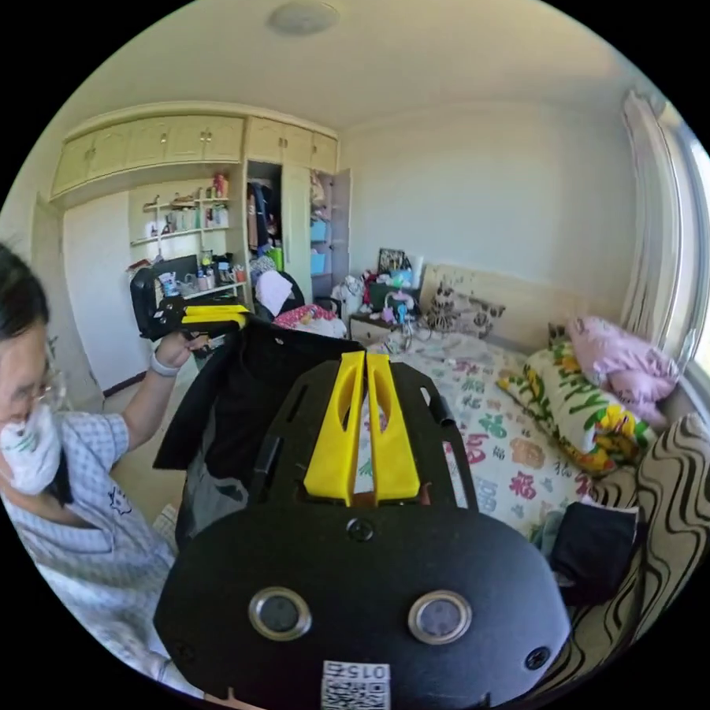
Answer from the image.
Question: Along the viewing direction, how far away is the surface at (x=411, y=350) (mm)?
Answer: approx. 1762 millimeters

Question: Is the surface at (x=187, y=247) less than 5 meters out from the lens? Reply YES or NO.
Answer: YES

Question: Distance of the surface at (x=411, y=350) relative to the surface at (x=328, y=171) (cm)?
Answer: approx. 275.3 centimeters

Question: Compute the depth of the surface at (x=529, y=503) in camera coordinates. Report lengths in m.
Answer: approx. 0.565 meters

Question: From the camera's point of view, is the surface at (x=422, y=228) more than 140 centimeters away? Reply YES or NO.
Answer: YES

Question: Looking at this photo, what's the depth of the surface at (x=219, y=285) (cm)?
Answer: approx. 219.3 centimeters

